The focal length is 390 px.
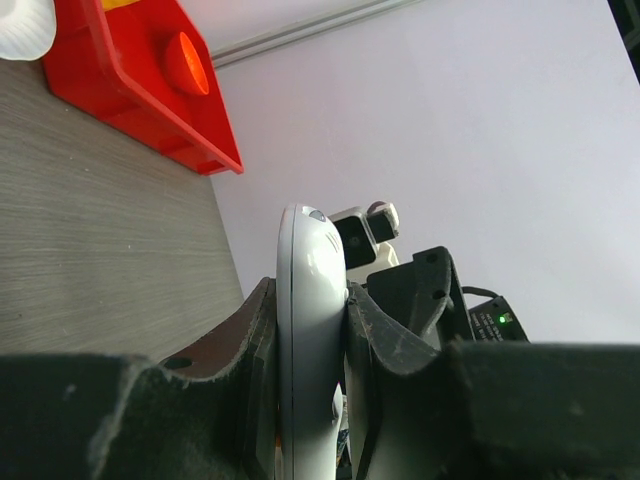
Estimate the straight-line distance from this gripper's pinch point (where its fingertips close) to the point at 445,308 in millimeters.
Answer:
115

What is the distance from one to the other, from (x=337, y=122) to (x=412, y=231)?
283mm

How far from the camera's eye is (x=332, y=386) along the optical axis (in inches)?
4.10

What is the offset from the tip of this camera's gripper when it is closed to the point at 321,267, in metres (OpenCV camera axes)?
(0.003, -0.012, -0.046)

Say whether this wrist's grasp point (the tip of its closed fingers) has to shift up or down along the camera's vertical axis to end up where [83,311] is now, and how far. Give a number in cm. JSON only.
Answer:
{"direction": "down", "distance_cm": 4.1}

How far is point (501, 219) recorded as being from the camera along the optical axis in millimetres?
801

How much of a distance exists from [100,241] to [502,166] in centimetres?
74.6

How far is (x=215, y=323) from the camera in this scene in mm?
606

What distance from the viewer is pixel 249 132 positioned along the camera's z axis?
0.857 m

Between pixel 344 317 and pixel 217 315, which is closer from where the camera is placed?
pixel 344 317

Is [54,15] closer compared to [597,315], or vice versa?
[54,15]

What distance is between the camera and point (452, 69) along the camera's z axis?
83.4 centimetres

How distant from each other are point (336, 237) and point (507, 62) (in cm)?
89.8

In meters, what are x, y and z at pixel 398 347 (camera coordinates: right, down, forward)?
(0.016, 0.022, 0.083)

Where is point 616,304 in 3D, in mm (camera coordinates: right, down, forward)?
(588, 124, 771)

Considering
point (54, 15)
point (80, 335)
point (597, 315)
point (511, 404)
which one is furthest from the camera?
point (597, 315)

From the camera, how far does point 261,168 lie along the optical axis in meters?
0.848

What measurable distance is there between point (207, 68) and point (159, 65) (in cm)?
11.8

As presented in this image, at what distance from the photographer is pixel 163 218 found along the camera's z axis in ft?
1.769

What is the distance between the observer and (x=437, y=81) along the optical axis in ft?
2.736

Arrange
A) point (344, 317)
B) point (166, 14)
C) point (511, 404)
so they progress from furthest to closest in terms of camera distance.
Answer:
point (166, 14) → point (344, 317) → point (511, 404)

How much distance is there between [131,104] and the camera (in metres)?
0.418

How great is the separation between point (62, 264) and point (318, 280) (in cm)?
30.9

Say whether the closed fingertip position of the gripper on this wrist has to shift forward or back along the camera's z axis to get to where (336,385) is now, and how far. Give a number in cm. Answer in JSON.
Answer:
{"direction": "back", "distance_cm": 4.3}

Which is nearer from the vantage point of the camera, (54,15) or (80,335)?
(80,335)

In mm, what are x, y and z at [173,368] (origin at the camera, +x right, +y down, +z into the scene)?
(-26, 23, 69)

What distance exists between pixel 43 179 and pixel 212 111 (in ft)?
1.600
